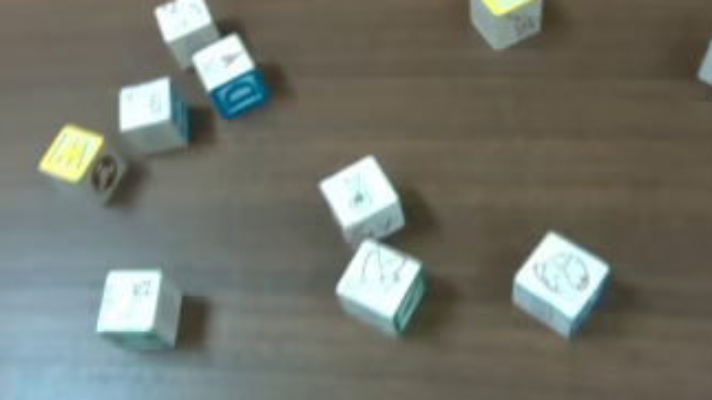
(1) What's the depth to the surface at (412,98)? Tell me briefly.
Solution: I'd estimate 0.407 metres.
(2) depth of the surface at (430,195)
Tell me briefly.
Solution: Maybe 0.376 metres.
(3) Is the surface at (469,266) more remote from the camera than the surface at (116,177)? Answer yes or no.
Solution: no
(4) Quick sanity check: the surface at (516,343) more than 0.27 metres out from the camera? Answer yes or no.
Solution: yes
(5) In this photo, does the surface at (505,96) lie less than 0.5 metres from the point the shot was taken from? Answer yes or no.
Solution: yes
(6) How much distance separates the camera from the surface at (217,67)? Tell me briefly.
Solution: 0.404 metres or so.
